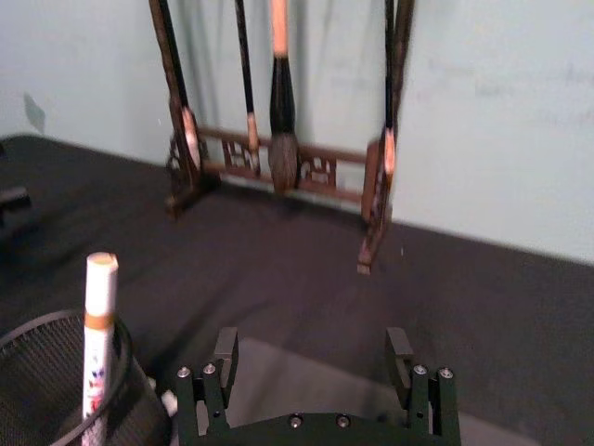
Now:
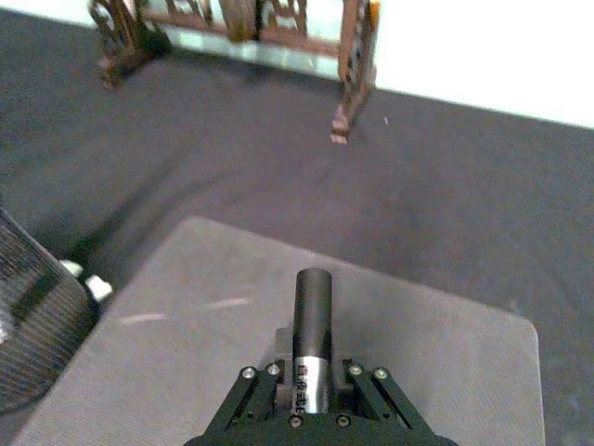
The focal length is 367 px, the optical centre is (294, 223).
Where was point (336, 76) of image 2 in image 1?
[358, 212]
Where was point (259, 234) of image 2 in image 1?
[302, 356]
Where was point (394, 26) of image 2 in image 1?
[405, 179]
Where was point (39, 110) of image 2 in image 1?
[116, 238]
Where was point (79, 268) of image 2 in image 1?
[154, 384]
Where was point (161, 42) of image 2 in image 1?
[214, 179]
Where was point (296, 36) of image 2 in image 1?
[327, 187]
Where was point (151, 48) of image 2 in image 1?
[206, 184]
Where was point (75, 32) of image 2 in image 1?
[143, 168]
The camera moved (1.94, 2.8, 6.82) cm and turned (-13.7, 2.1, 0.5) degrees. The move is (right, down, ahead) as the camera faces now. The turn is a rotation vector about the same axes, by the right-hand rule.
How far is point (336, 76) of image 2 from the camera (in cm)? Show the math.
Same point in image 1: (358, 212)
Lens distortion: small
Corrected for the turn = (358, 212) rotated by (13.7, -2.1, -0.5) degrees = (346, 122)
Disparity in y = 122 - 76 = 46 px
Pixels from centre = 122 - 223 = -101 px
Depth = (focal length * move down - pixels from centre * move ahead) / disparity = (367 * 2.8 - (-101) * 6.82) / 46 = (1027.6 - (-688.82)) / 46 = 1716.42 / 46 = 37.3 cm
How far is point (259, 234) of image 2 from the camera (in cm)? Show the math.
Same point in image 1: (302, 356)
Lens distortion: small
Corrected for the turn = (302, 356) rotated by (13.7, -2.1, -0.5) degrees = (289, 263)
Disparity in x = 289 - 259 = 30 px
Pixels from centre = 289 - 294 = -5 px
Depth = (focal length * move right - pixels from centre * move ahead) / disparity = (367 * 1.94 - (-5) * 6.82) / 30 = (711.98 - (-34.1)) / 30 = 746.08 / 30 = 24.9 cm
